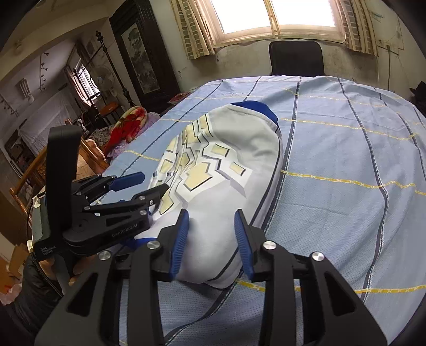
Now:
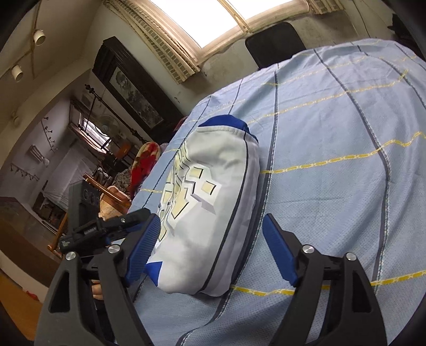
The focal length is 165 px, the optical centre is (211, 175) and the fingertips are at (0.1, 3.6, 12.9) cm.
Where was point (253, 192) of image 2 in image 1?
[276, 186]
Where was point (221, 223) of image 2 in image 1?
[249, 209]
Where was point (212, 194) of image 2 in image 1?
[243, 176]
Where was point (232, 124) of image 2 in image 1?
[267, 115]
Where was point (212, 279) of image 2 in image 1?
[228, 269]
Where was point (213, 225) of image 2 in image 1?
[242, 209]
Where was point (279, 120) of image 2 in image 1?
[296, 128]
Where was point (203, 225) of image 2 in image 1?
[232, 206]
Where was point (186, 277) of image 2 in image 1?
[202, 263]
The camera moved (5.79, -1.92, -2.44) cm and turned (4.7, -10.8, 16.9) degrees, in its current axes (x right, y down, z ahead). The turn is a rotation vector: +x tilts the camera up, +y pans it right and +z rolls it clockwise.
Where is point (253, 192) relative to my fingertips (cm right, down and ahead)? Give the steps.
In image 1: (276, 186)
Lens distortion: small
Without the rotation = (276, 186) rotated by (-4.7, 10.8, -16.9) degrees = (318, 175)
Disparity in x = 318 − 253 = 65 px
Pixels from centre = 318 − 211 = 107 px
Depth = (focal length × move right − pixels from centre × move ahead) ÷ disparity = (165 × 5.79 − 107 × (-2.44)) ÷ 65 = (955.35 − (-261.08)) ÷ 65 = 1216.43 ÷ 65 = 18.7 cm
Right of the camera ≈ 5.0 cm
Down from the camera ≈ 2.0 cm
From the fingertips = (right, down, depth) − fingertips = (5.0, 2.0, 18.7) − (0.1, 3.6, 12.9) = (4.9, -1.6, 5.8) cm
Is that point where the fingertips would close? no
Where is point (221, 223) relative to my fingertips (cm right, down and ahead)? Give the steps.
In image 1: (249, 209)
Lens distortion: small
Without the rotation = (249, 209) rotated by (-4.7, 10.8, -16.9) degrees = (296, 208)
Disparity in x = 296 − 221 = 75 px
Pixels from centre = 296 − 211 = 85 px
Depth = (focal length × move right − pixels from centre × move ahead) ÷ disparity = (165 × 5.79 − 85 × (-2.44)) ÷ 75 = (955.35 − (-207.4)) ÷ 75 = 1162.75 ÷ 75 = 15.5 cm
Right of the camera ≈ 1.0 cm
Down from the camera ≈ 4.8 cm
From the fingertips = (right, down, depth) − fingertips = (1.0, 4.8, 15.5) − (0.1, 3.6, 12.9) = (0.9, 1.2, 2.6) cm
Is that point where the fingertips would close? no
